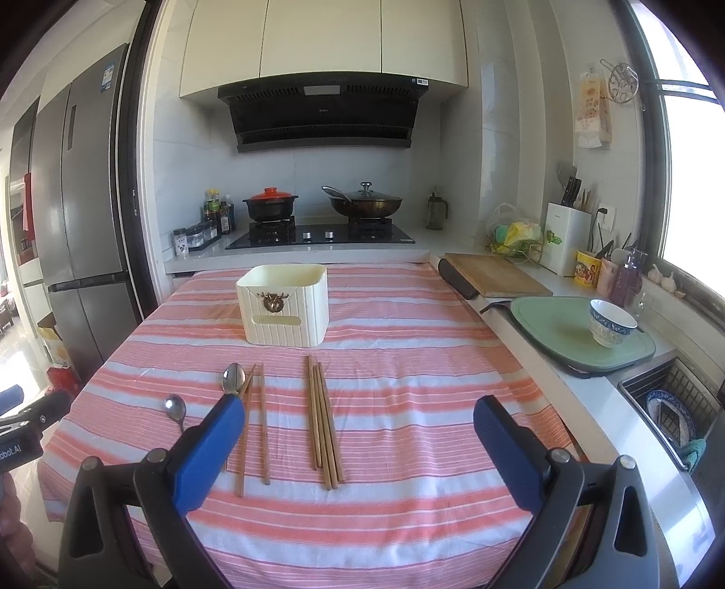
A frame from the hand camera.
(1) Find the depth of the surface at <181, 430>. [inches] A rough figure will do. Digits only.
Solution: 12
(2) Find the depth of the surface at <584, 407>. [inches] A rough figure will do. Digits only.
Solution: 11
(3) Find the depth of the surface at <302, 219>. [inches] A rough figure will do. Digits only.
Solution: 56
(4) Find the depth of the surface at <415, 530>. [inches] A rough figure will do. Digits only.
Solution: 8
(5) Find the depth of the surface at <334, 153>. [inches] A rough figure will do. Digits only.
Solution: 50
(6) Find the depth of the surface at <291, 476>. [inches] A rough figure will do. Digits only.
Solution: 11
